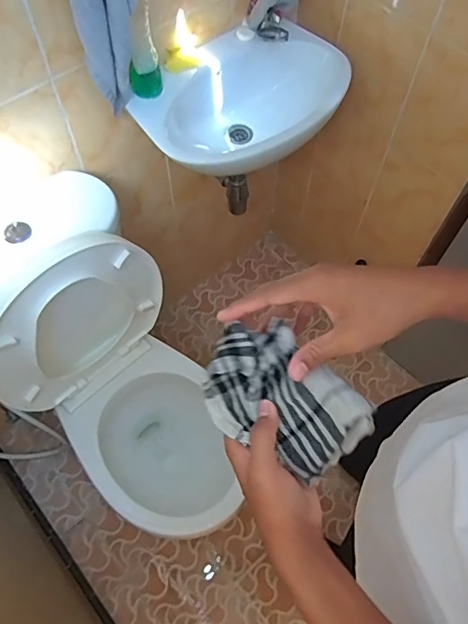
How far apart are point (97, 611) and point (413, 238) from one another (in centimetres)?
123.8

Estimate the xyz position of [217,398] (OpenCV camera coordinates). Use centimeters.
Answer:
(-1.4, 7.4, 41.2)

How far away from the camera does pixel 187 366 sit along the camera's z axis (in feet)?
3.713

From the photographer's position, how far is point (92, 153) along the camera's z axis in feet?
3.108

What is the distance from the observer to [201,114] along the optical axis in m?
0.998

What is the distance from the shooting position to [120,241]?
2.764ft

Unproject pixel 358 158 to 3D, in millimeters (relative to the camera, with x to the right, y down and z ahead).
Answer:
(318, -390, 1215)

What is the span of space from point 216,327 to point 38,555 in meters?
0.798

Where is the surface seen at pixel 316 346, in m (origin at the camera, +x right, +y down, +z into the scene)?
(0.068, 0.028, 0.394)

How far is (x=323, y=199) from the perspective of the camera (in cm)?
140.2

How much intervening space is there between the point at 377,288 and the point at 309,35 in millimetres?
807

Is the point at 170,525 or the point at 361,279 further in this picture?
the point at 170,525

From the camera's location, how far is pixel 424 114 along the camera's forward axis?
0.972m

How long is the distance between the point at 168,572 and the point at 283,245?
1.116 m

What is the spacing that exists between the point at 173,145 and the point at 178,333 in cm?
81.8

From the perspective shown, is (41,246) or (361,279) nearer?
(361,279)

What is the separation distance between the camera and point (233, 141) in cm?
105.3

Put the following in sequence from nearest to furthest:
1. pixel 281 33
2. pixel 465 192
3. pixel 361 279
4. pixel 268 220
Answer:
1. pixel 361 279
2. pixel 281 33
3. pixel 465 192
4. pixel 268 220

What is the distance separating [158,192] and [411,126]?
590mm

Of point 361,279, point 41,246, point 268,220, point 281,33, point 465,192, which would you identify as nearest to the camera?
point 361,279

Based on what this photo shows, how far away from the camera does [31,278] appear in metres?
0.776

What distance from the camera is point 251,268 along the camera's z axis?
5.565ft

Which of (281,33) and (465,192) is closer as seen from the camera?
(281,33)
